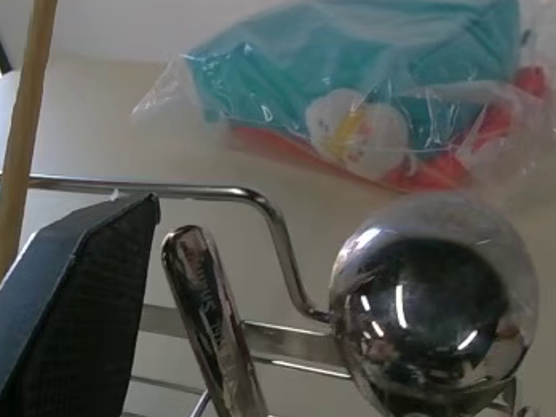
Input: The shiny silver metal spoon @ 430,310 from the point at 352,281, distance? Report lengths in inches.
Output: Straight line: 0.6 in.
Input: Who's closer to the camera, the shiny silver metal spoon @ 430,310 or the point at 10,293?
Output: It's the point at 10,293.
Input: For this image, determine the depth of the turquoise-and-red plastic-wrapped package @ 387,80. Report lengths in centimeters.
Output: 41.8 cm from the camera.
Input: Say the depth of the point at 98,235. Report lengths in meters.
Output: Depth: 0.078 m.
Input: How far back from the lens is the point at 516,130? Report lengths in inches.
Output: 17.0 in from the camera.
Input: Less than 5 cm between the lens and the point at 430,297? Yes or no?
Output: no
